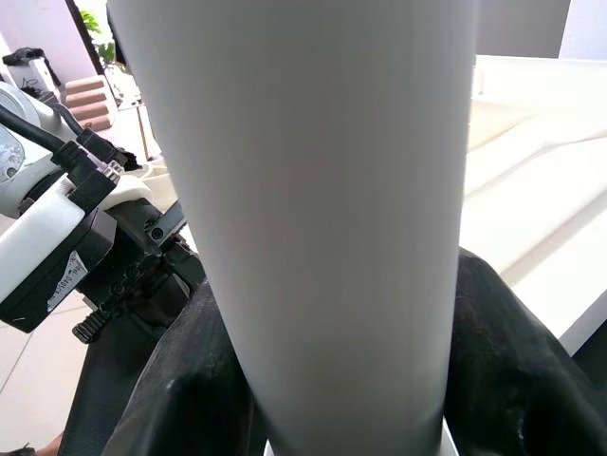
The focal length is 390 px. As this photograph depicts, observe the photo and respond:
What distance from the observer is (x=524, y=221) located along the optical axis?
23.0 cm

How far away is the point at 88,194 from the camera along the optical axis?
125 mm

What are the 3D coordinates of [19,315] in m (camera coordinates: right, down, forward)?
(-0.095, 0.031, 0.124)

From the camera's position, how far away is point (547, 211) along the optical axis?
9.29 inches

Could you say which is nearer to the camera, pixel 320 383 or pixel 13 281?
pixel 320 383

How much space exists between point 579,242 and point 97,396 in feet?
0.823

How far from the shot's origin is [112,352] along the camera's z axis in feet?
0.590

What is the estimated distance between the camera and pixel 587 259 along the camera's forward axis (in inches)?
7.54

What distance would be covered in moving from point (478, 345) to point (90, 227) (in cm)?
12.4

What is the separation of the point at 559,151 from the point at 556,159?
15 millimetres

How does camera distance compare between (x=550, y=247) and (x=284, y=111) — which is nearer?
(x=284, y=111)

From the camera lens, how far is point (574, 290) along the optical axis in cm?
17.4

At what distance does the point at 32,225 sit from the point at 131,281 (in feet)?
0.222

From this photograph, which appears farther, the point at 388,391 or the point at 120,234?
the point at 120,234

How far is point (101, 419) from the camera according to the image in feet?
0.517

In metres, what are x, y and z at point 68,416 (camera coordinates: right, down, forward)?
(-0.102, 0.083, 0.161)

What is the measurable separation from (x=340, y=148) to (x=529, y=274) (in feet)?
0.603

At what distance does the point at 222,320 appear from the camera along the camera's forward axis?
6.1cm

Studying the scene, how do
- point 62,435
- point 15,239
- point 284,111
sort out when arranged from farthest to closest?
point 62,435, point 15,239, point 284,111

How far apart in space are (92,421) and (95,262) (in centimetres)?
7.7

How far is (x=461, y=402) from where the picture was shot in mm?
58

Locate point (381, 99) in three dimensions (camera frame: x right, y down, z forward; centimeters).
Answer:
(0.9, -1.4, 4.5)

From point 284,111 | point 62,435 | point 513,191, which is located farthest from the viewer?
point 513,191
